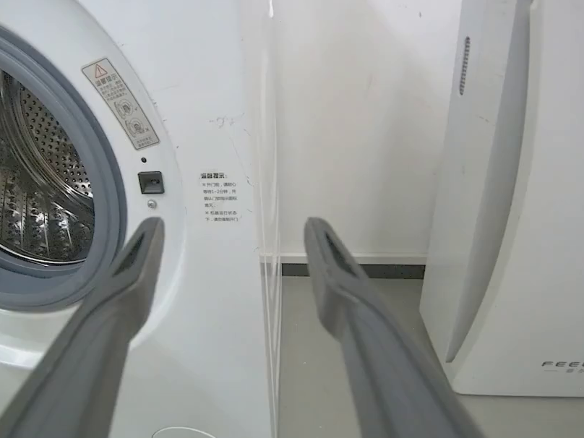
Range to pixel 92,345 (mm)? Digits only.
65
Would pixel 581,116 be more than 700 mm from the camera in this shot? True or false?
false
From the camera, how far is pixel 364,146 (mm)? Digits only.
826
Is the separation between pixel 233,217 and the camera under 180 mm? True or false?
false
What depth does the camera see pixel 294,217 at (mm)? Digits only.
921
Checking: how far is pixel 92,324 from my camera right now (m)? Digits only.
0.068
